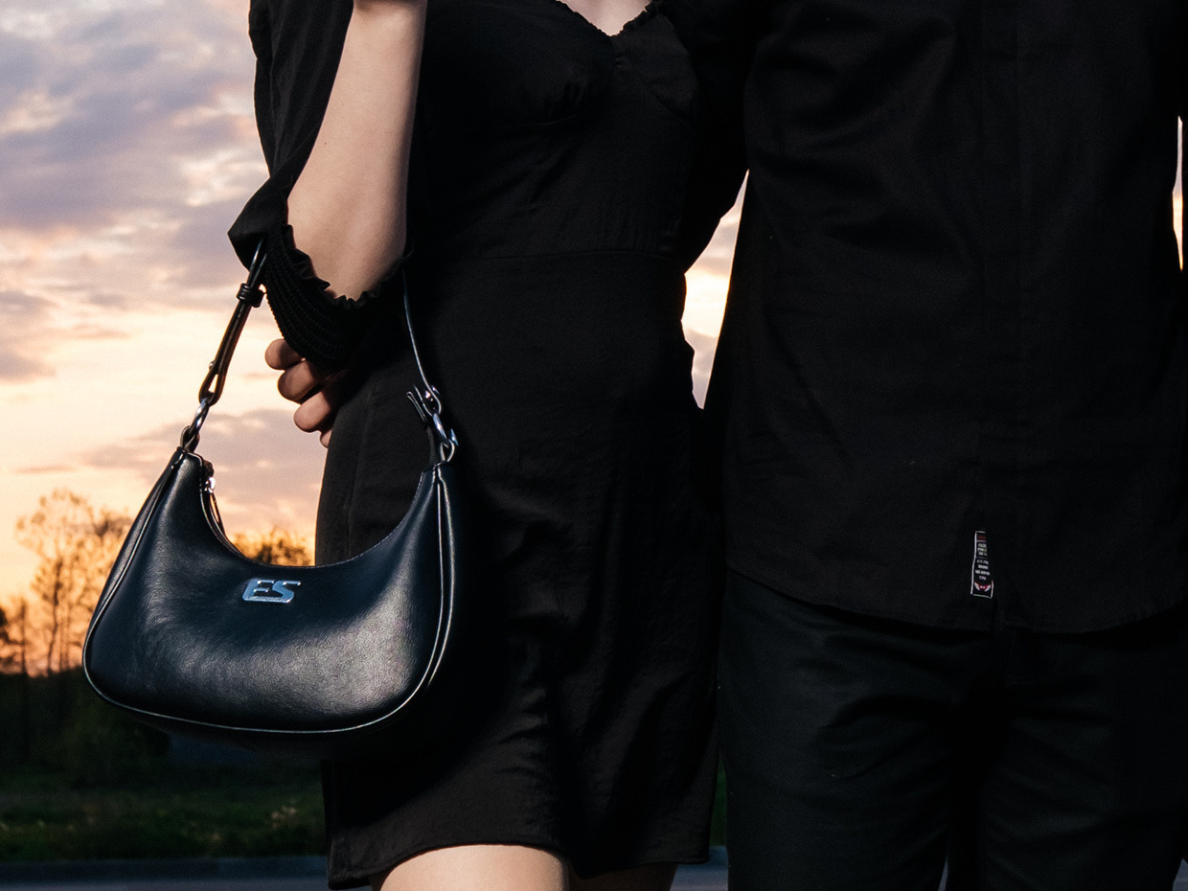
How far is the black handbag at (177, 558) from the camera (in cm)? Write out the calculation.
Opposite edges: (412, 322), (243, 739)
Physical span ≈ 29.4 cm
Apparent span = √((412 - 243)² + (739 - 322)²) = 450 px
Focal length ≈ 3570 px
Distance from the camera = focal length × physical span / apparent span = 3570 × 29.4 / 450 = 233.2 cm
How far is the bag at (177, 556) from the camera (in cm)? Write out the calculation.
Opposite edges: (408, 322), (257, 740)
Physical span ≈ 29.2 cm
Apparent span = √((408 - 257)² + (740 - 322)²) = 444 px
Distance from the camera = focal length × physical span / apparent span = 3570 × 29.2 / 444 = 234.8 cm
